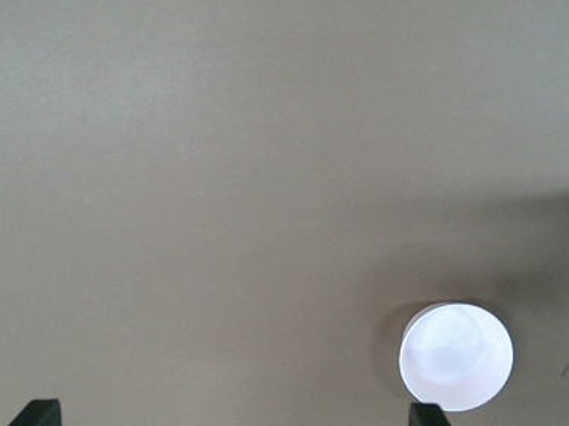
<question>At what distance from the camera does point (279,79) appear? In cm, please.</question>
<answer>Point (279,79) sits about 61.5 cm away.</answer>
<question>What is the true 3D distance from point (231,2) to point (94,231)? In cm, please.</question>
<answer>I'd say 28.3 cm.</answer>
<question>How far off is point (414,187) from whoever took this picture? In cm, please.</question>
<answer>I'd estimate 63.1 cm.</answer>
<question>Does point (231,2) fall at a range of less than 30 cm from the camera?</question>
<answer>No.</answer>
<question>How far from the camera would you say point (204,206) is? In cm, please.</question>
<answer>Looks like 63.3 cm.</answer>
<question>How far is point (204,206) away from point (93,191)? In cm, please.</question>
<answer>My estimate is 12.1 cm.</answer>
